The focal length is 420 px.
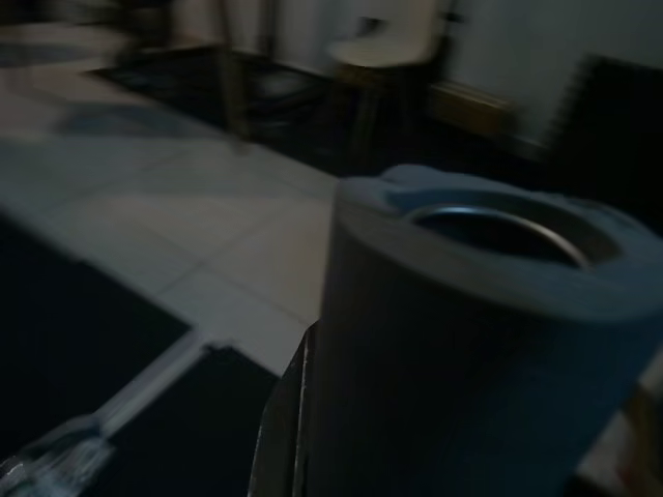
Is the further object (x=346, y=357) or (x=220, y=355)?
(x=220, y=355)

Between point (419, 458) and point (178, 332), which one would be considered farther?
point (178, 332)

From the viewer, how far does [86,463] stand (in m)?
0.686

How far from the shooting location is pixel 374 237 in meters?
0.069

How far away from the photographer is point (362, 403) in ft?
0.250

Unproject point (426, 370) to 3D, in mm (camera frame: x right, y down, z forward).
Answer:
(15, 20, 67)

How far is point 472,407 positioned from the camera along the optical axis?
67mm

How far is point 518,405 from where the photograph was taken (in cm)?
6.6

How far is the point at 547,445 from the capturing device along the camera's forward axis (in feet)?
0.232

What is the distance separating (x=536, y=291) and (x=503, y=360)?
0.011m

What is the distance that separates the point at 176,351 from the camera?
901 millimetres

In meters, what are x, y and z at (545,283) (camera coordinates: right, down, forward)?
(0.032, 0.005, 0.064)

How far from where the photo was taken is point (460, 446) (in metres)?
0.071

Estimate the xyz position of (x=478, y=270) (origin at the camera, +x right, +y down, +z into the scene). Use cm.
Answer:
(2.2, 0.4, 6.4)

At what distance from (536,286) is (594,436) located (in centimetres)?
3.5

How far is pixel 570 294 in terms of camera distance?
0.206ft

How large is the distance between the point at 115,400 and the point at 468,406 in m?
0.890

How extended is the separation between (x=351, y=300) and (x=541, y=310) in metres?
0.030

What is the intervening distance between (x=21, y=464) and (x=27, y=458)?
1.3 centimetres

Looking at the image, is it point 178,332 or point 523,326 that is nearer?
point 523,326
